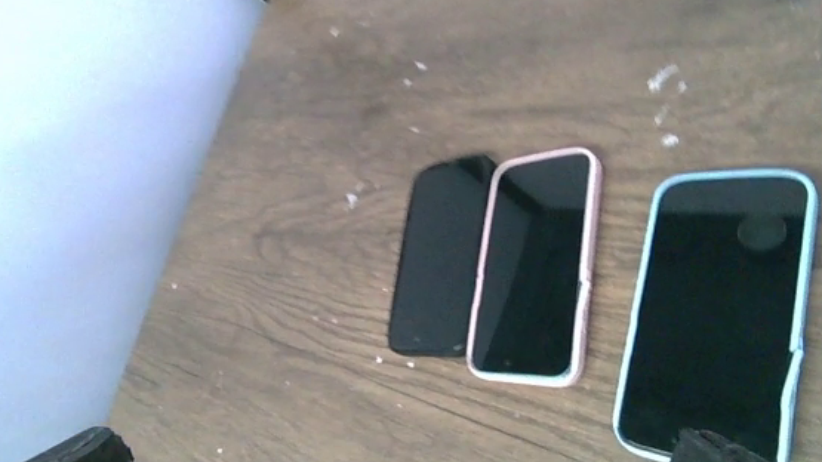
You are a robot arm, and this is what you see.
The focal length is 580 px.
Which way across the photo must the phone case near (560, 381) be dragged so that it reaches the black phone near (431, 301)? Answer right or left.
left
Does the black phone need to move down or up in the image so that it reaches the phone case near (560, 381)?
down
